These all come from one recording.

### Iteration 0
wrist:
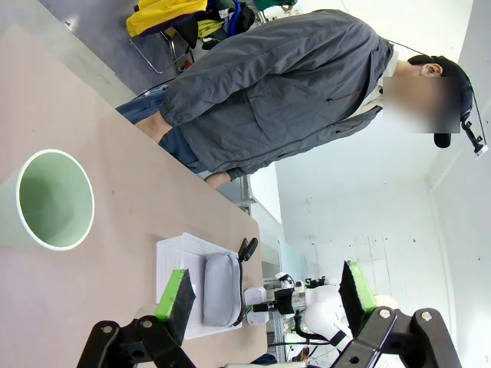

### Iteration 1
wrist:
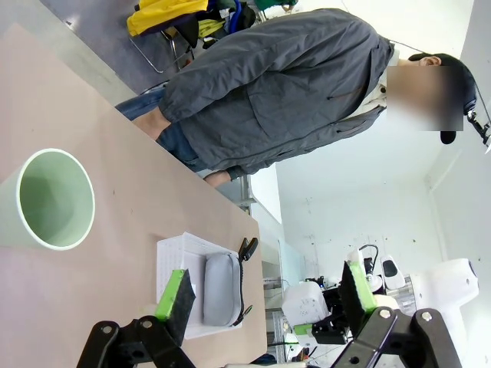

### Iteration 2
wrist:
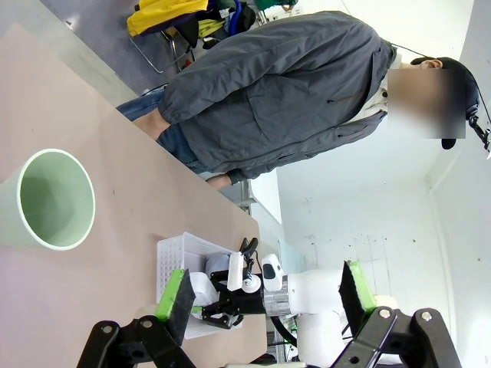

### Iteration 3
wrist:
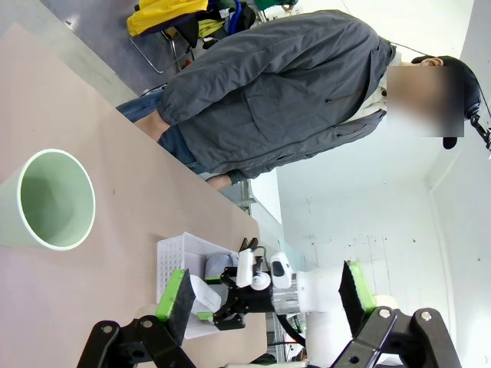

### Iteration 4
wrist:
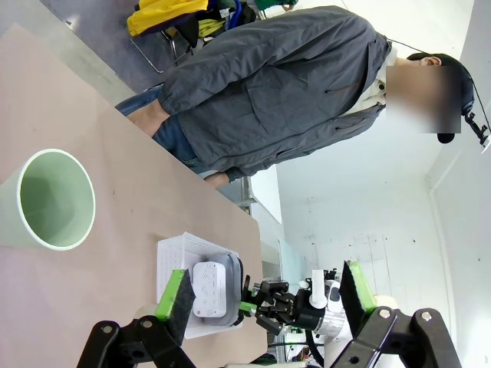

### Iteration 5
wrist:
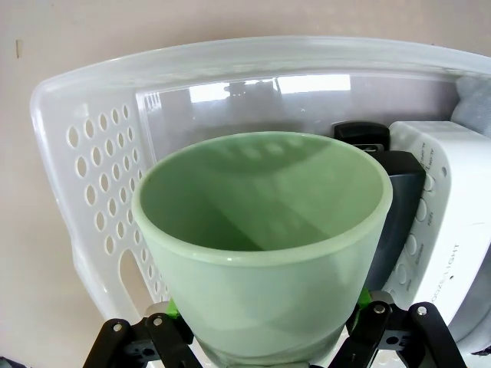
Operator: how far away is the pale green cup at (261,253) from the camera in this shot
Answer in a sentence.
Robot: It's 0.06 m away.
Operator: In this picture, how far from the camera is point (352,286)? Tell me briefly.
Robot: 0.08 m or so.
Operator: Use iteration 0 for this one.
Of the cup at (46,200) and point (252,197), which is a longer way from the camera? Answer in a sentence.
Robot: Point (252,197) sits farther back.
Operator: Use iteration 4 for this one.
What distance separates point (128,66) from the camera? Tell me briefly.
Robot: 1.78 m or so.
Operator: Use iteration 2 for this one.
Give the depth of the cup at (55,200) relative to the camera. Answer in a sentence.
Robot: It's about 0.25 m away.
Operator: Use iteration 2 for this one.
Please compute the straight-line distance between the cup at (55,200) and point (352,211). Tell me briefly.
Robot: Somewhere around 3.55 m.
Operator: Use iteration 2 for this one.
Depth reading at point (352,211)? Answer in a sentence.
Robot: That's 3.42 m.
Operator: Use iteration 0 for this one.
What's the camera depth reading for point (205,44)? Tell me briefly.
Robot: Approximately 2.32 m.
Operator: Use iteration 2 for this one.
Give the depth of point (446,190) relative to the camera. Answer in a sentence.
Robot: I'd say 2.68 m.
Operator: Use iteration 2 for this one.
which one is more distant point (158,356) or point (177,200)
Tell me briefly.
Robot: Point (177,200), by depth.
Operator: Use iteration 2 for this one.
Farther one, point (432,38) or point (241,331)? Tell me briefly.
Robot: point (432,38)
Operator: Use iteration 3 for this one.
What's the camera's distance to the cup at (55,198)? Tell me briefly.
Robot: Around 0.25 m.
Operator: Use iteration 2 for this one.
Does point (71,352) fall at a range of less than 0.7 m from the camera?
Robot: Yes
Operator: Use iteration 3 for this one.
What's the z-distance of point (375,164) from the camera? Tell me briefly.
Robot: Maybe 3.09 m.
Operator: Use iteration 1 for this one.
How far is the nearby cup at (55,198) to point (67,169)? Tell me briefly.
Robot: Looks like 0.05 m.
